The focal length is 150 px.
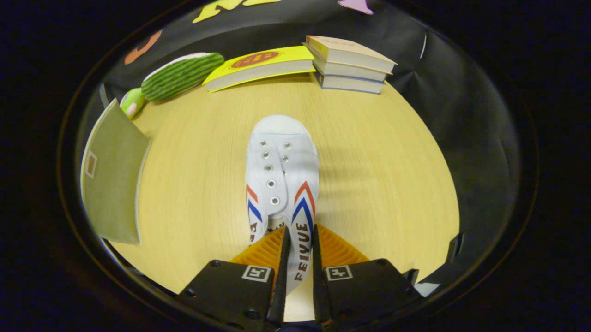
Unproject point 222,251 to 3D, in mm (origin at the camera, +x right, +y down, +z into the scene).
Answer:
(-98, 123, 139)

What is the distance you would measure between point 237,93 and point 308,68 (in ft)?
0.559

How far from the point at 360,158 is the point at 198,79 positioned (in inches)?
18.43

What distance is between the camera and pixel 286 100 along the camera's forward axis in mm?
263

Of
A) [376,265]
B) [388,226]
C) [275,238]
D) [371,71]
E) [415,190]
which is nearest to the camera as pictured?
[376,265]

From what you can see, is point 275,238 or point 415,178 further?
point 415,178

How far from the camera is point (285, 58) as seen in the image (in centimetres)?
23.8

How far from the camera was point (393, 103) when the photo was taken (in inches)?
11.92

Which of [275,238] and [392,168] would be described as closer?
[275,238]

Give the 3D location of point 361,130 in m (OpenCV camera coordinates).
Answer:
(0.111, -0.076, 0.243)

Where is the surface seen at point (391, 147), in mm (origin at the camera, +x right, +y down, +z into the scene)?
(168, -43, 233)

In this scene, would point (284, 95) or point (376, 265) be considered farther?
point (284, 95)

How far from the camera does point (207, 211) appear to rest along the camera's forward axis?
160mm

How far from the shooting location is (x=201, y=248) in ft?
0.441

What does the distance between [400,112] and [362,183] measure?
264 millimetres

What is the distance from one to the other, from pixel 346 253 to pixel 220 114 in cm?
30.4

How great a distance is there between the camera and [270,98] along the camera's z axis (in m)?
0.264

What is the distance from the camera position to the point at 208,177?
181mm

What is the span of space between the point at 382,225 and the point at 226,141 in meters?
0.274

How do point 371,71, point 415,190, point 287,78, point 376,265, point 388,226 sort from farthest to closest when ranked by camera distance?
point 287,78 → point 371,71 → point 415,190 → point 388,226 → point 376,265

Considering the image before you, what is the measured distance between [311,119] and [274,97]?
101 millimetres

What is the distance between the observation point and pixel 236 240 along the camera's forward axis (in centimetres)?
14.9

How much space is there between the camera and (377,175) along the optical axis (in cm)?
20.6
